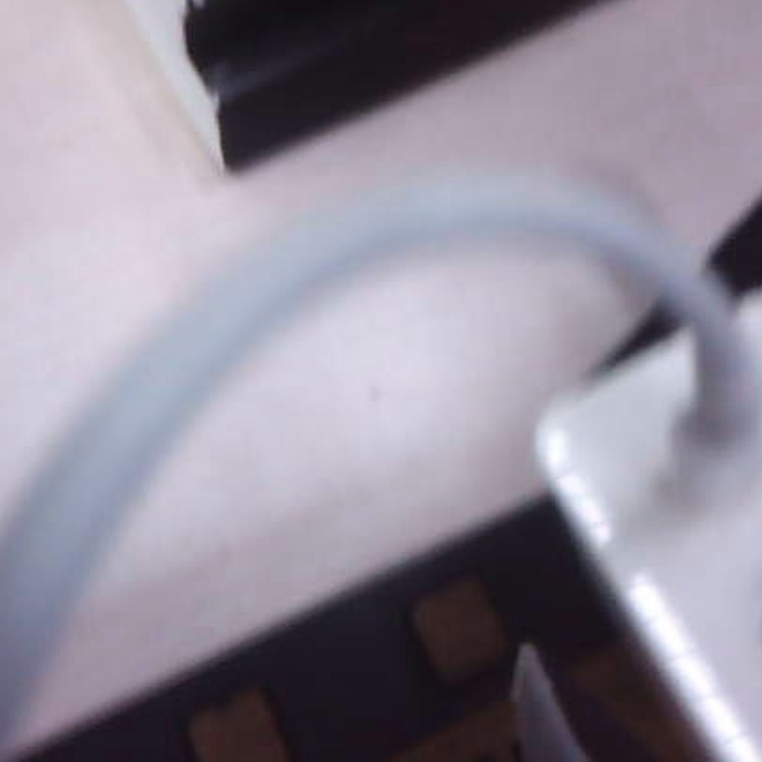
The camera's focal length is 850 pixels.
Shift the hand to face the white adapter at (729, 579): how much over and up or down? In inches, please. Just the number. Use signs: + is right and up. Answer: +2.1, +0.7
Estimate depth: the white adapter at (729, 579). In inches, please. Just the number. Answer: 3.2
